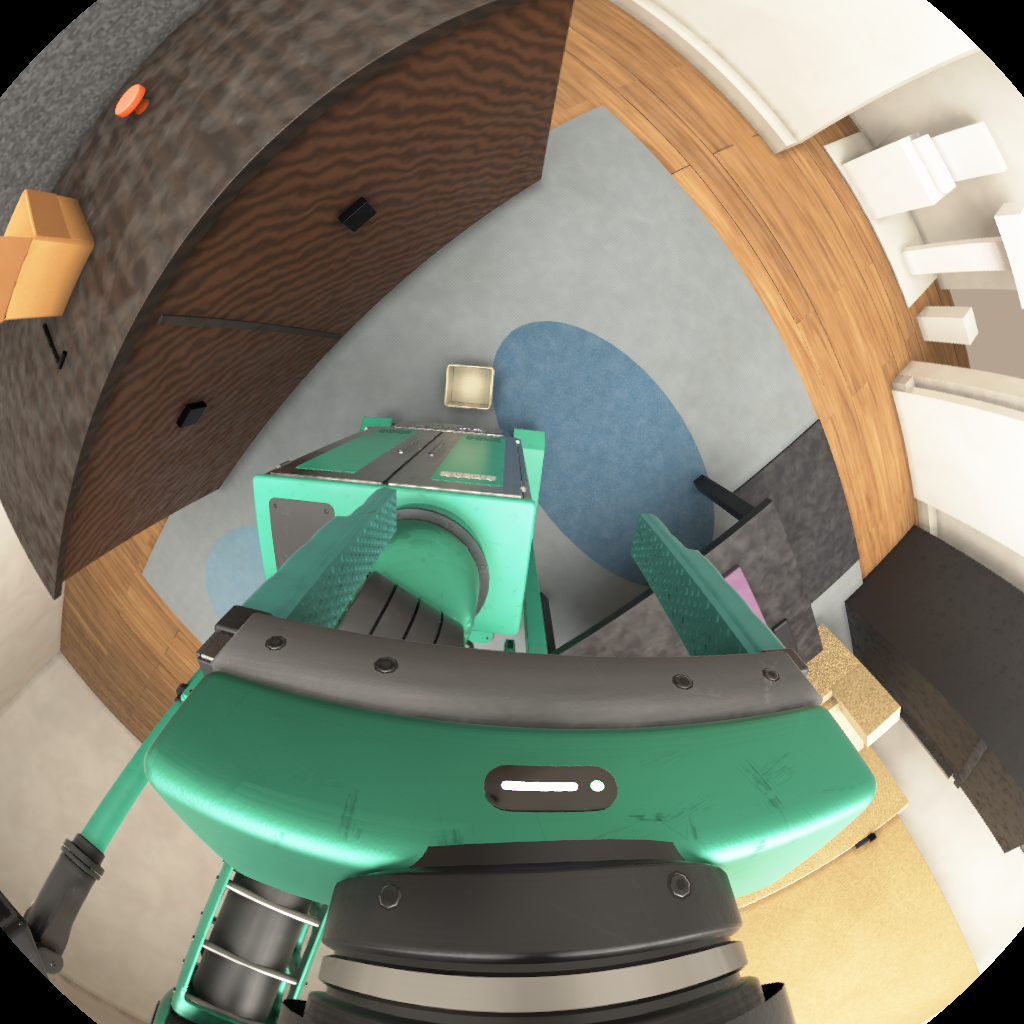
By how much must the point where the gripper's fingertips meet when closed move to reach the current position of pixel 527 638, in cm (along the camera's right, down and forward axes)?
(2.2, 19.7, 40.6)

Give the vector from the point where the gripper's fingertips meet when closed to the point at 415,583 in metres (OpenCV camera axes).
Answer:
(-0.100, 0.067, 0.180)

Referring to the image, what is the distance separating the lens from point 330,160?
0.380 metres

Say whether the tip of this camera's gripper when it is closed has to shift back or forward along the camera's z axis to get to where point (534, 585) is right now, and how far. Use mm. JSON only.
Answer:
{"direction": "forward", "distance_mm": 568}

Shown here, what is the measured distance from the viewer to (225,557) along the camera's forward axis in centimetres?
138.2

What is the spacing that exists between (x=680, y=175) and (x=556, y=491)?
1.221m

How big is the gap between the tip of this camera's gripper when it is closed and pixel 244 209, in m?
0.584

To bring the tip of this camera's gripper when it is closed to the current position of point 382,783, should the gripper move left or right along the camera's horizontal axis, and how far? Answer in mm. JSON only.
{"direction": "left", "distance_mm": 21}

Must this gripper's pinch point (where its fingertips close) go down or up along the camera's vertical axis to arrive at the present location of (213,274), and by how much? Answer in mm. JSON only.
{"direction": "up", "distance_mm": 373}

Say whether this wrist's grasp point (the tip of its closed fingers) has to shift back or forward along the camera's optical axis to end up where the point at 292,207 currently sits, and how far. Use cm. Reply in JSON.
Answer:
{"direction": "forward", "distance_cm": 21.5}

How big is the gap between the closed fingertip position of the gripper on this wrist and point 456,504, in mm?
291

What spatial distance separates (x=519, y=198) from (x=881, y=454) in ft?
6.047

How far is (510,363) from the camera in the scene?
3.778 ft

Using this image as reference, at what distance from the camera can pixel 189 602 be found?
4.839 feet

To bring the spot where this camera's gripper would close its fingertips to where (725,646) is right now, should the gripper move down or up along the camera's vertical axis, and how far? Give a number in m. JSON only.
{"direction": "down", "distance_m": 0.037}

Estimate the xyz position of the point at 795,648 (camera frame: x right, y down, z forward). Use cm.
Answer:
(93.5, 45.0, 102.4)

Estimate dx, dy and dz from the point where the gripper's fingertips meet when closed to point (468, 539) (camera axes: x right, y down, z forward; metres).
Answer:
(-0.053, 0.027, 0.252)

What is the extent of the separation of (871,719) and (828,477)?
39.43 inches

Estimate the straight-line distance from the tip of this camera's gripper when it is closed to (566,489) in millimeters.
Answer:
1100

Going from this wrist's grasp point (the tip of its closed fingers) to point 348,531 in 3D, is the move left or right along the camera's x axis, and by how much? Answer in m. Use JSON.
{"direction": "left", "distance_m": 0.066}
